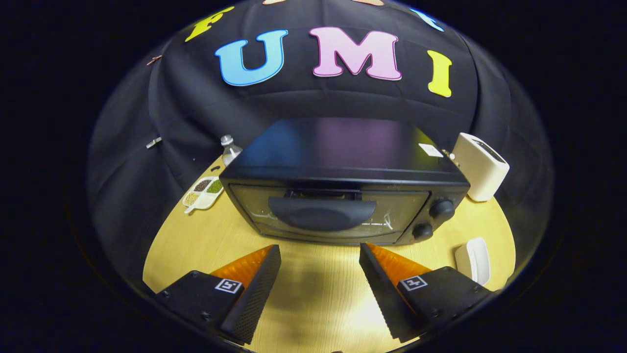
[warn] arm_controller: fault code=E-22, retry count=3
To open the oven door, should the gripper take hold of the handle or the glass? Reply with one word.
Handle
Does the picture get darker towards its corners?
Yes, the corners are black around the rounded fisheye view.
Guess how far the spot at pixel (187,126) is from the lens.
Approximately 61.2 centimetres
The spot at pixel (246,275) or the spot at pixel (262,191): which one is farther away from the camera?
The spot at pixel (262,191)
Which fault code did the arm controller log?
The arm controller logged fault code E-22.
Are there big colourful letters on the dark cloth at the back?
Yes, there are.
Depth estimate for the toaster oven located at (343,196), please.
Approximately 16.1 centimetres
